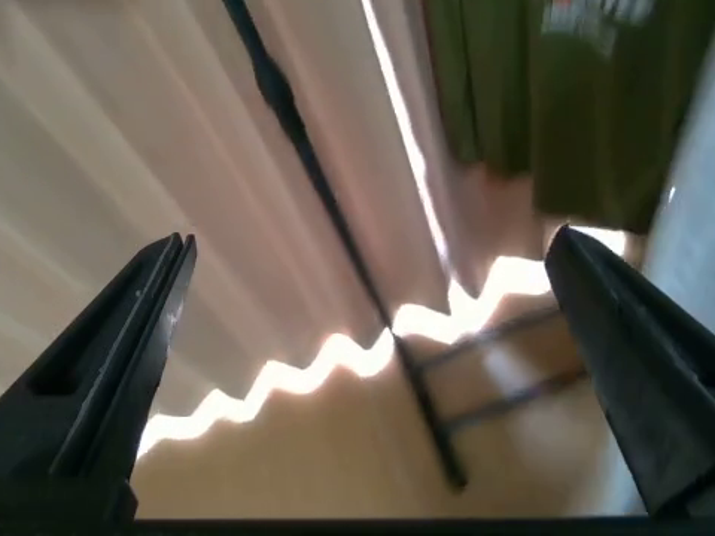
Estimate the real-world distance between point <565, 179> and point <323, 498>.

About 31.6in.

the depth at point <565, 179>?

About 25.0in.

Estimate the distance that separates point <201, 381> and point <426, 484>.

About 20.7in.

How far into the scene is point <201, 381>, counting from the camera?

About 41.7in.

